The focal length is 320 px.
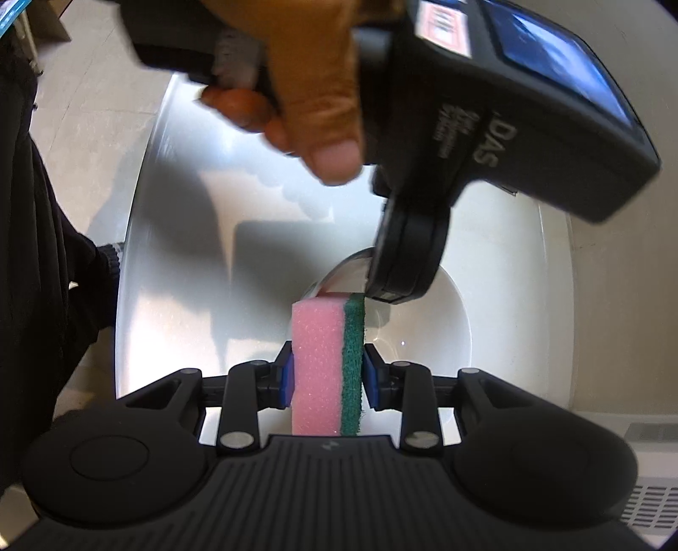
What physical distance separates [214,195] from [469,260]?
0.978 ft

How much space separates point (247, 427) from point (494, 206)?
1.454 ft

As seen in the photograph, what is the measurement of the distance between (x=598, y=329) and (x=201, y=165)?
22.39 inches

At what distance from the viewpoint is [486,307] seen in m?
0.376

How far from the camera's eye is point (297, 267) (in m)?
0.263

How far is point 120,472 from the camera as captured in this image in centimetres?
3.9

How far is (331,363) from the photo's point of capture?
0.401 feet

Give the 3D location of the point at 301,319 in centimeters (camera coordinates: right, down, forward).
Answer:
(-1.4, 1.7, 12.5)

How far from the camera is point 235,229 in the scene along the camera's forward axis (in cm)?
24.3

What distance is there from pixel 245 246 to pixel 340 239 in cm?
8.6

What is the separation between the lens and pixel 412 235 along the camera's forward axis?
3.77 inches

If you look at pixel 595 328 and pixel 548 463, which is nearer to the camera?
pixel 548 463

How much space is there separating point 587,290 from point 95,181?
1338 mm

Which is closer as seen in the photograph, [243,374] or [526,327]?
[243,374]

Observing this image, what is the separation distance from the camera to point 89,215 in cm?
79.7

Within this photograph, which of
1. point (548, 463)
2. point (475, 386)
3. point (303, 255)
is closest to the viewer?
point (548, 463)

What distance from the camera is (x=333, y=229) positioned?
282 millimetres

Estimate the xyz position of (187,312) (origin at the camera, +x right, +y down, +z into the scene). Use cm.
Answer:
(-11.3, 2.6, 22.1)

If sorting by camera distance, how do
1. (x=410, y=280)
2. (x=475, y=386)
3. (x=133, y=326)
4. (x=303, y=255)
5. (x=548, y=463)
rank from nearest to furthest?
(x=548, y=463) < (x=475, y=386) < (x=410, y=280) < (x=133, y=326) < (x=303, y=255)

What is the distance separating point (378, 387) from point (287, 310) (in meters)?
0.166

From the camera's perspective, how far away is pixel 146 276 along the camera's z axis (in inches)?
8.22

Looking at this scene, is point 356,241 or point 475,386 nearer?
point 475,386

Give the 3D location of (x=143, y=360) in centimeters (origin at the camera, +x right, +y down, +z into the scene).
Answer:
(-14.5, 6.3, 20.1)
